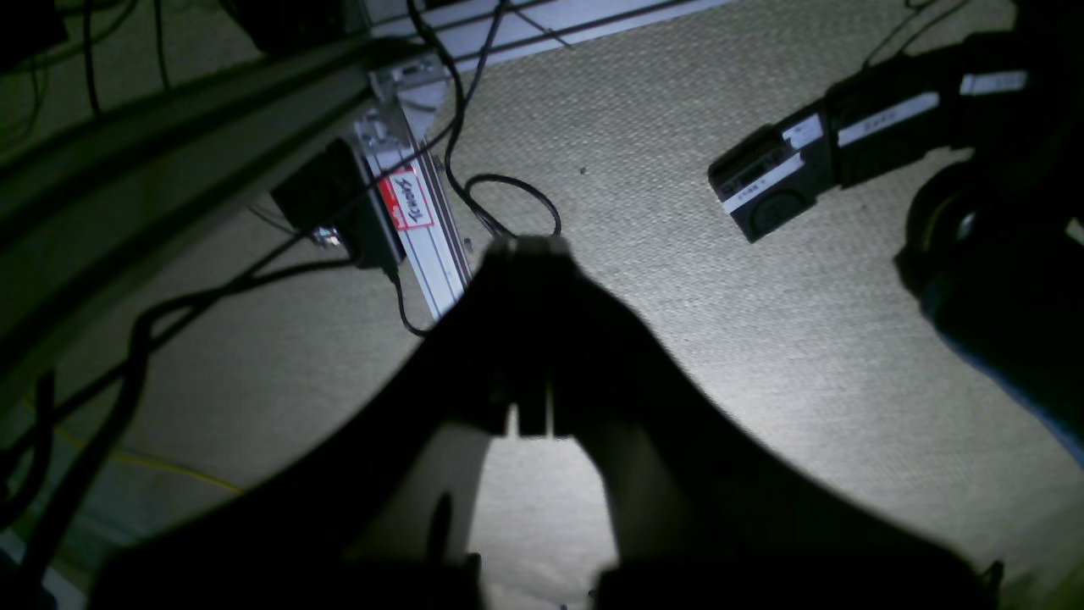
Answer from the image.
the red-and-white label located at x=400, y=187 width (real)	5.4 cm.
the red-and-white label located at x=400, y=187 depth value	57.6 cm.
